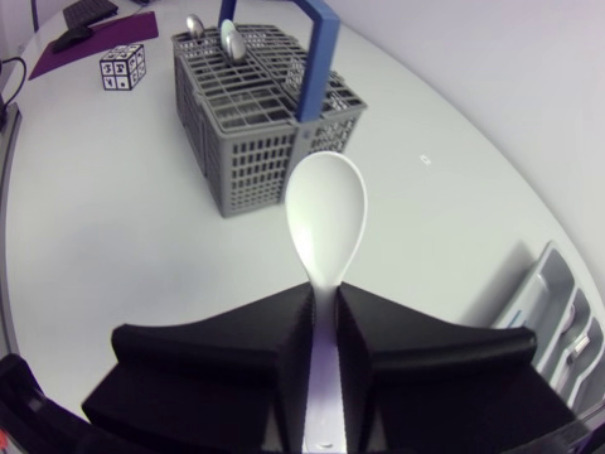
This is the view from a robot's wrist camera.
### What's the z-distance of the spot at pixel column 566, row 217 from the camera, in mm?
I'd estimate 435 mm.

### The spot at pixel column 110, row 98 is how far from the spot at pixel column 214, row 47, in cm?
My estimate is 23.8 cm.

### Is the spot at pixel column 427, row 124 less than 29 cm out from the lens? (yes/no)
no

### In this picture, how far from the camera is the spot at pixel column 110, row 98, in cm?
Around 36.1 cm.

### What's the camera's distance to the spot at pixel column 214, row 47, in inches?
Somewhere near 10.6 in.

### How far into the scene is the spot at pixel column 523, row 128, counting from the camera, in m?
The depth is 0.456 m.

